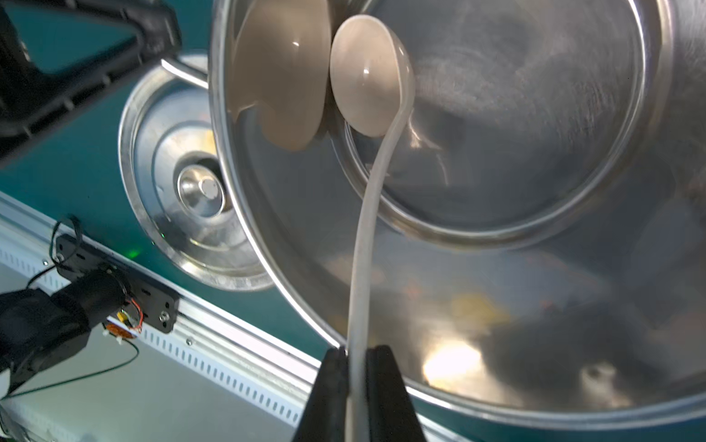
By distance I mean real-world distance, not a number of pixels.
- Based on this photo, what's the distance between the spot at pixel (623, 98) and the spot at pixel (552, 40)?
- 7.0 centimetres.
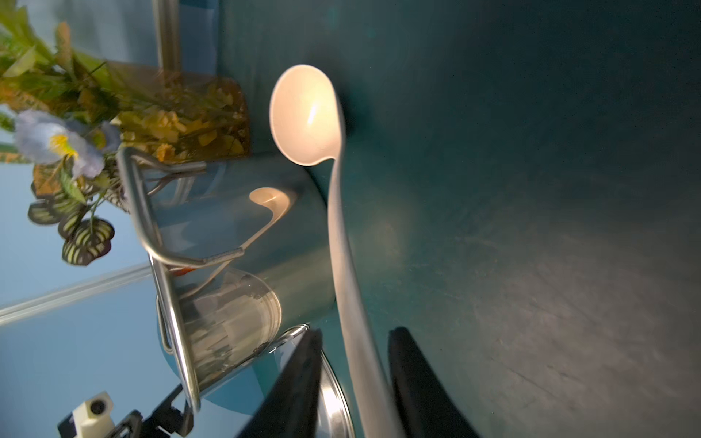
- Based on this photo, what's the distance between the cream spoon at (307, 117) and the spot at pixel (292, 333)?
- 22.7 centimetres.
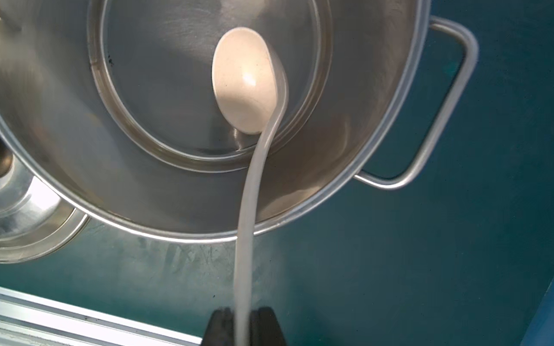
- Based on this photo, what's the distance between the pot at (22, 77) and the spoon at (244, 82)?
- 16.4 centimetres.
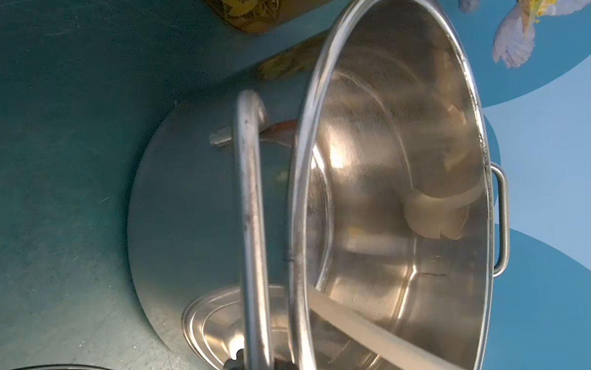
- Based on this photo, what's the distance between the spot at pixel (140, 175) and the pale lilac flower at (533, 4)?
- 26.6 centimetres.
